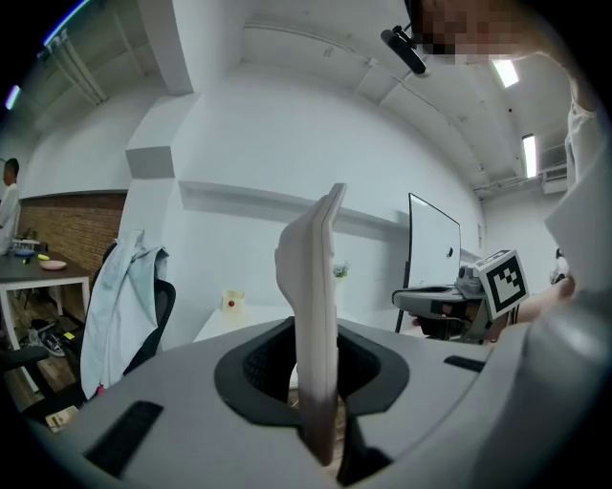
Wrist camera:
The picture puts the point at (305, 199) at a depth of 919 mm.
The picture puts the point at (209, 185) at a depth of 778 mm.
Seen from the camera, the point at (228, 171) lies at a depth of 777 mm.
When the point at (393, 167) and the point at (266, 275) are compared by distance to the camera, the closer is the point at (266, 275).
Straight-line distance, the point at (350, 142) to the point at (393, 167): 511 mm.
